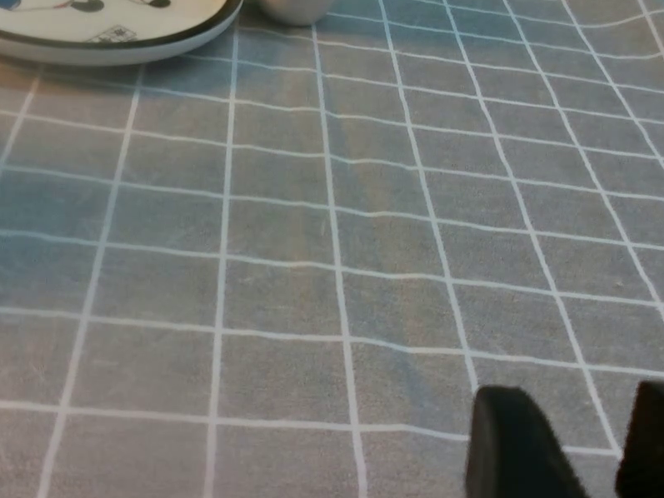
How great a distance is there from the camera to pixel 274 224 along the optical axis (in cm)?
33.1

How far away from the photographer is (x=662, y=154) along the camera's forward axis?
17.27 inches

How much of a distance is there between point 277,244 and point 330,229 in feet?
0.089

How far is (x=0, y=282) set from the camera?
276mm

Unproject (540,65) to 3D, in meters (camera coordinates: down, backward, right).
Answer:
(-0.118, -0.492, 0.134)

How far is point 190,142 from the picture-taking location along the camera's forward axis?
36.2 cm

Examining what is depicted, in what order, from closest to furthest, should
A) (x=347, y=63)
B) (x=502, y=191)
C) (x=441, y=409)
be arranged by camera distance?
1. (x=441, y=409)
2. (x=502, y=191)
3. (x=347, y=63)

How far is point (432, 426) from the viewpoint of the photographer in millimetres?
270

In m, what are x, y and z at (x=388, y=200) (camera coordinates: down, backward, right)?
(-0.023, -0.359, 0.027)

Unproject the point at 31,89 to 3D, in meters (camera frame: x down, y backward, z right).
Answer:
(-0.078, -0.366, -0.147)

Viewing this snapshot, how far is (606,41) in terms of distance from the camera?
53.5 centimetres

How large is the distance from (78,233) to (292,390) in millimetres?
110

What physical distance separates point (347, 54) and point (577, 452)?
27.3 centimetres

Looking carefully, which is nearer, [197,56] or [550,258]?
[550,258]

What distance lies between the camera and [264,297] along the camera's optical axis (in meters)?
0.298

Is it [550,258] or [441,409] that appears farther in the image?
[550,258]

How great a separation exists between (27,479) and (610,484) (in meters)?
0.194

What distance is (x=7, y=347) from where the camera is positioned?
0.257m

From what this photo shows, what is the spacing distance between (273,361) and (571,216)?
0.183 meters

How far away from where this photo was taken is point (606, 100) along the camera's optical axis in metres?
0.474

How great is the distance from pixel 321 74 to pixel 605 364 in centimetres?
22.4

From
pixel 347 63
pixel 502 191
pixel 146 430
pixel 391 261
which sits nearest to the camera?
pixel 146 430

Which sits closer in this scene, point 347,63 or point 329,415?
point 329,415
